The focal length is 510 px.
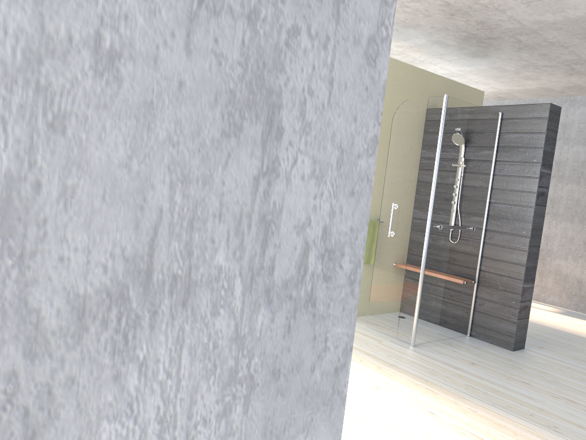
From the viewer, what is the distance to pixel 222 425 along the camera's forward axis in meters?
0.25

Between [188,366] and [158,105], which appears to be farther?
[188,366]

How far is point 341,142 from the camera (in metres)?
0.27

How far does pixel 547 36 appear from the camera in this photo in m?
4.48

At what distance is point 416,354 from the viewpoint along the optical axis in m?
4.02

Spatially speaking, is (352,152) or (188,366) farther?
(352,152)

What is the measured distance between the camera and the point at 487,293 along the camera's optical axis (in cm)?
462

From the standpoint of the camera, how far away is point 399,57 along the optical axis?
18.8 feet

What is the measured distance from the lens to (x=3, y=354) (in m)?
0.18

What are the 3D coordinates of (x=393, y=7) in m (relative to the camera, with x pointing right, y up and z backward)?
(0.06, 0.12, -0.28)

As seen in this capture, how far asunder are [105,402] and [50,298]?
51 mm

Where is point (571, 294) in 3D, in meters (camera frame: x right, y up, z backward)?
(3.61, -0.96, -6.58)

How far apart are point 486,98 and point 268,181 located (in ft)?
26.0

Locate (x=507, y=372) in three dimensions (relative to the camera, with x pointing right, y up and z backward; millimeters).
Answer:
(1636, -1157, -3863)

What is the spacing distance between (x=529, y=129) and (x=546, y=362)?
1.97m

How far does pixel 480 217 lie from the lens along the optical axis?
180 inches

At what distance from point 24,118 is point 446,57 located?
5876mm

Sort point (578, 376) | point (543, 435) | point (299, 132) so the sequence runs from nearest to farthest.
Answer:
point (299, 132) < point (543, 435) < point (578, 376)

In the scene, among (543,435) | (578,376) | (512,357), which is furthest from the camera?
(512,357)

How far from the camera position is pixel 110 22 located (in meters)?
0.19

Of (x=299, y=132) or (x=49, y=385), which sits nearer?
(x=49, y=385)

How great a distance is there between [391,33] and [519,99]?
7.81m

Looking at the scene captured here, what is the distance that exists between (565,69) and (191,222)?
20.3 ft
